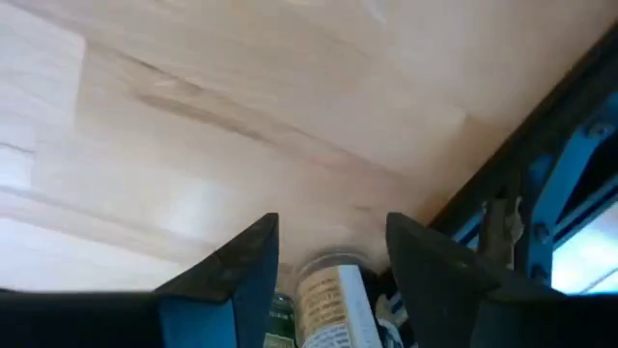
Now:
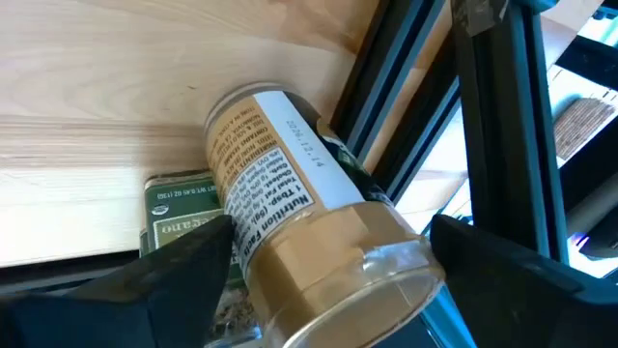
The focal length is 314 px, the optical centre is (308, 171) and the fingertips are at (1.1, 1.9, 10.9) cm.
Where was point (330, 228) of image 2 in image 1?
out of view
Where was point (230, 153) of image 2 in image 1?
[313, 310]
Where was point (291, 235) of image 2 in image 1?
out of view
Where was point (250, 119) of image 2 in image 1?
[331, 288]
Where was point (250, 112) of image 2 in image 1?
[332, 282]
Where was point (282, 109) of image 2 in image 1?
[354, 286]
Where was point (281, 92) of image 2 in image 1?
[357, 266]
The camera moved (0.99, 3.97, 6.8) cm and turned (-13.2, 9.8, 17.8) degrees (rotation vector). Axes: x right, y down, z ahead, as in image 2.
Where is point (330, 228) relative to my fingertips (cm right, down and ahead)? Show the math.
Same point in image 1: out of view, so can't triangulate
Depth by eye ~ 8.8 cm
Right of the camera = (x - centre x) * depth / focal length = (330 - 308) * 8.8 / 314 = 0.6 cm
Down from the camera = (y - centre y) * depth / focal length = (228 - 171) * 8.8 / 314 = 1.6 cm
From the fingertips = (right, down, depth) - fingertips = (0.6, 1.6, 8.8) - (1.1, 1.9, 10.9) = (-0.5, -0.3, -2.1) cm
Would the fingertips close on that exact spot? yes
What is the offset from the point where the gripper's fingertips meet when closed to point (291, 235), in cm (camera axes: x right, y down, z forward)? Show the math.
Same point in image 1: out of view, so can't triangulate
Depth by eye ~ 9.1 cm
Right of the camera = (x - centre x) * depth / focal length = (291 - 308) * 9.1 / 314 = -0.5 cm
Down from the camera = (y - centre y) * depth / focal length = (235 - 171) * 9.1 / 314 = 1.9 cm
From the fingertips = (right, down, depth) - fingertips = (-0.5, 1.9, 9.1) - (1.1, 1.9, 10.9) = (-1.6, 0.0, -1.8) cm
Would the fingertips close on that exact spot? yes
